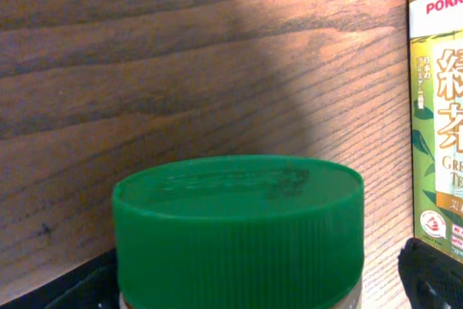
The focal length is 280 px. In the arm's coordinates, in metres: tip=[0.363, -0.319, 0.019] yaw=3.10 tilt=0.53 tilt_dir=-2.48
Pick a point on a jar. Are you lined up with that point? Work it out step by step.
Jar: pixel (240, 224)
Spot straight below the gripper: (245, 227)
Error right in the image ~ -0.020 m
Error up in the image ~ 0.024 m
Image right, in the arm's axes = (cos(yaw), sin(yaw)) = (cos(3.10), sin(3.10)) = (-0.999, 0.042)
Image up, in the arm's axes = (-sin(yaw), cos(yaw)) = (-0.042, -0.999)
Move = error right * image right + error up * image up = -0.020 * (-0.999, 0.042) + 0.024 * (-0.042, -0.999) = (0.019, -0.025) m
Target = tip + move = (0.363, -0.319) + (0.019, -0.025) = (0.382, -0.344) m
Distance to move = sqrt(0.019**2 + (-0.025)**2) = 0.031 m
Lined up (within 0.02 m)? 0.031 >= 0.02, so no
